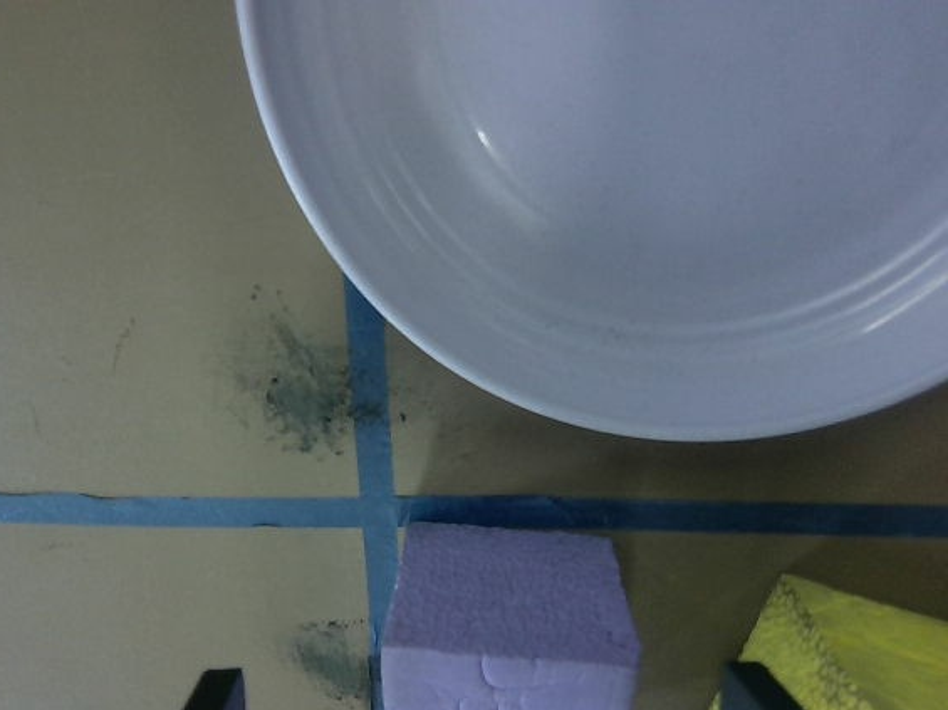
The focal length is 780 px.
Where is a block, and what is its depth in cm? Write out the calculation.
Pixel: (509, 650)
Endpoints: (381, 664), (636, 664)
Size in pixels = 636 − 381 = 255 px
Real size ≈ 5.5 cm
Distance = focal length × real size / size in pixels = 780 × 5.5 / 255 = 16.8 cm
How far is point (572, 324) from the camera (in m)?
0.193
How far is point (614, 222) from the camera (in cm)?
18.8
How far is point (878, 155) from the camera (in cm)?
17.7
